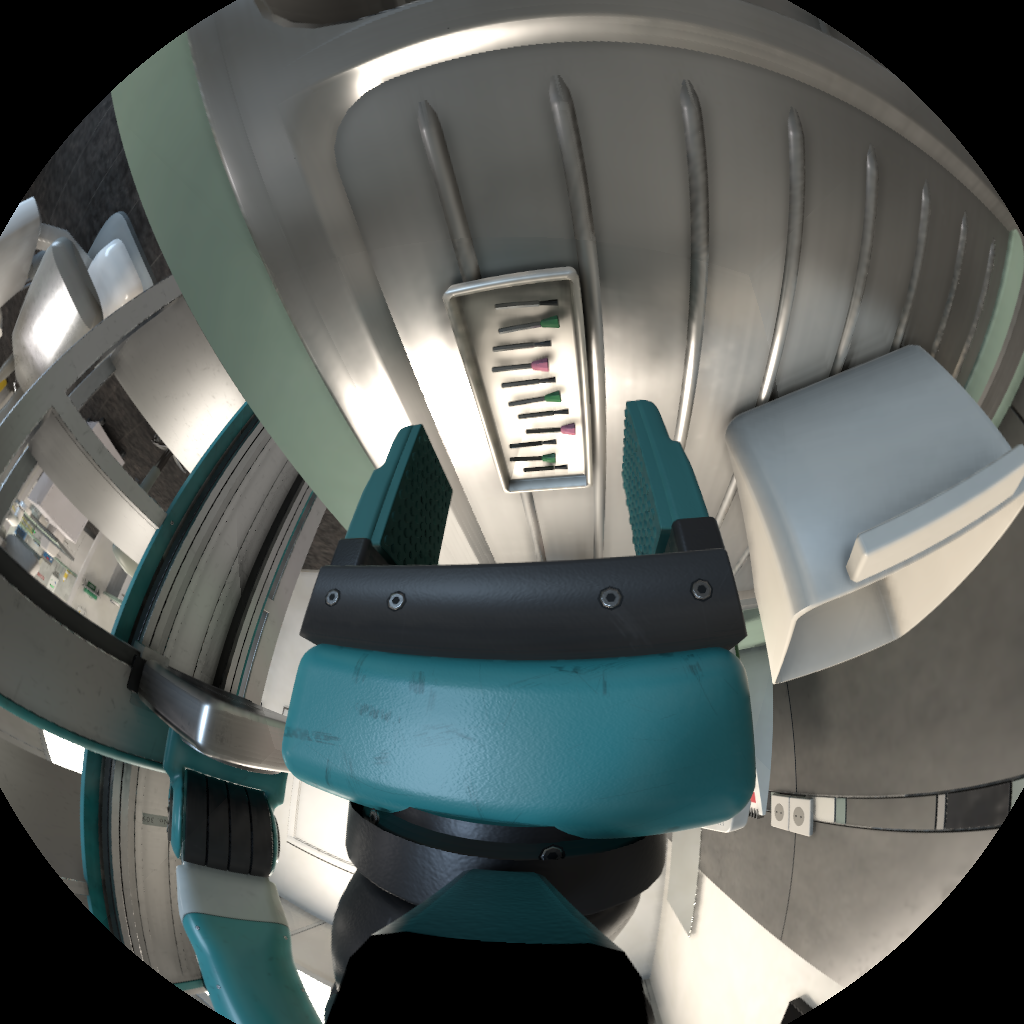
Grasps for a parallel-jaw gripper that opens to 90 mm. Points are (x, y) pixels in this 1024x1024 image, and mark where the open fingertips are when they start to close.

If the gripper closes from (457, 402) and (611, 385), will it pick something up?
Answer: Yes

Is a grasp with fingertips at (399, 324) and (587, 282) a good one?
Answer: No

